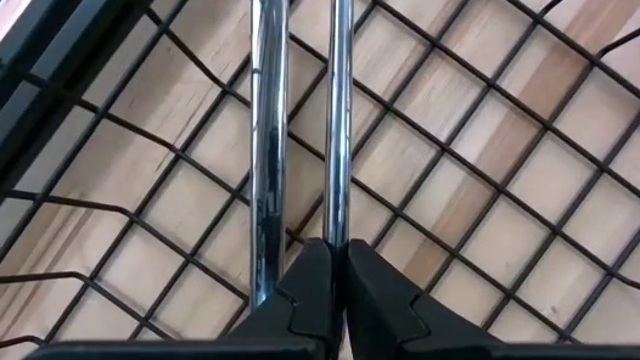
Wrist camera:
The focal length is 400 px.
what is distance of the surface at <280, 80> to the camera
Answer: 12.8 centimeters
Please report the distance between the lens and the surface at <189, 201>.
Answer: 13.8 centimeters
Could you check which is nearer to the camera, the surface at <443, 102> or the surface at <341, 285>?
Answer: The surface at <341, 285>
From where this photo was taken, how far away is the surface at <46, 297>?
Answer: 13.3 centimeters
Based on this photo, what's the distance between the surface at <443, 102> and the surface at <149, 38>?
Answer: 10.7 centimeters
